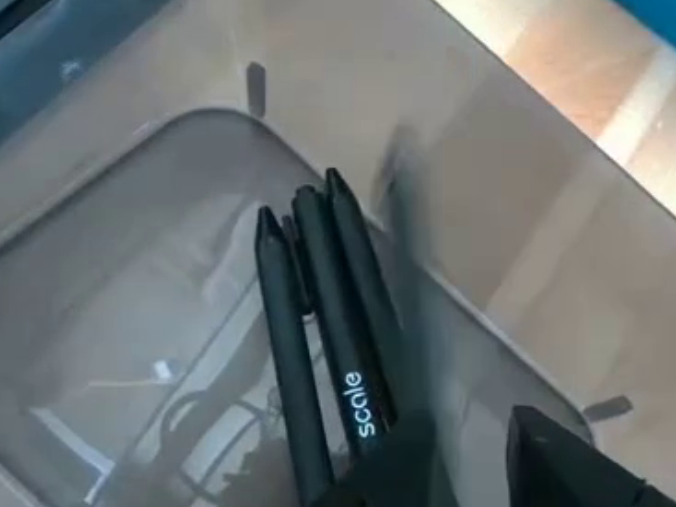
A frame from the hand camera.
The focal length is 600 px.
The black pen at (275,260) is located nine centimetres from the end effector's fingertips.
